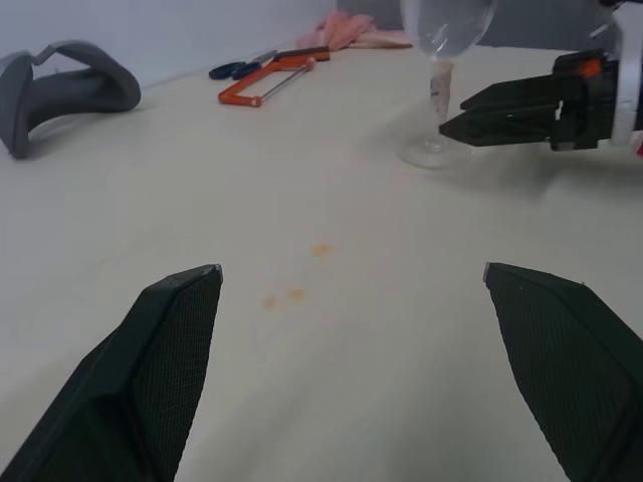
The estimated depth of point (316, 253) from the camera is 256 millimeters.
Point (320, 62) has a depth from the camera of 655 millimeters.
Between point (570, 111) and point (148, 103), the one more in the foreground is point (570, 111).
